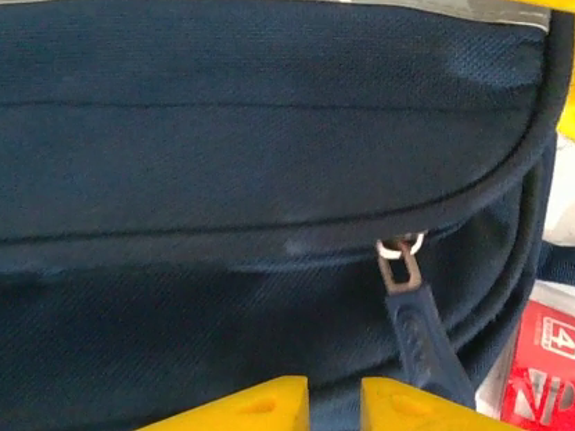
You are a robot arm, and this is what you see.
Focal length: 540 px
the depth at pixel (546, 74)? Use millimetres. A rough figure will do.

112 mm

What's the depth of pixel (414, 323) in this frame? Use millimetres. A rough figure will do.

103 mm

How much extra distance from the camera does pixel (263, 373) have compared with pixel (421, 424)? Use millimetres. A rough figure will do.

42 mm

